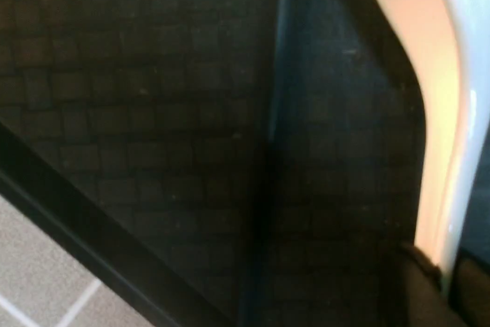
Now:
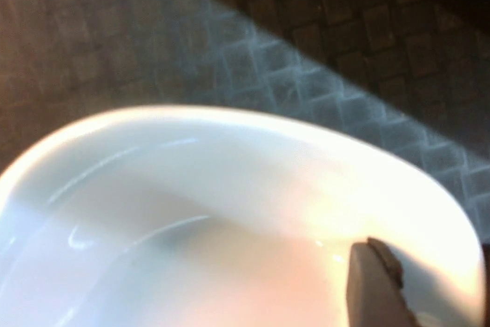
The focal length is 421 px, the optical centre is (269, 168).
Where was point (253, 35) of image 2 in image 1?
out of view
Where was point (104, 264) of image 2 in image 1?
out of view
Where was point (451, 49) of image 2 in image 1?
out of view
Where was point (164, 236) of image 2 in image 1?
out of view
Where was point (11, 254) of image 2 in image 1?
out of view
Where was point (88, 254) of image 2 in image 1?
out of view
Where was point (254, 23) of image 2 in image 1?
out of view
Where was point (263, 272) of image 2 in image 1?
out of view
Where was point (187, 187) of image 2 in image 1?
out of view
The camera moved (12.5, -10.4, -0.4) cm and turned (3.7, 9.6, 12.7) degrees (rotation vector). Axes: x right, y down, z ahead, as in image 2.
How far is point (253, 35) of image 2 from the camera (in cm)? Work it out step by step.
Match in image 1: out of view, so can't triangulate
Estimated depth ≈ 11.8 cm
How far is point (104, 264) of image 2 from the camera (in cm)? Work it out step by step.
Match in image 1: out of view, so can't triangulate
Estimated depth ≈ 13.2 cm
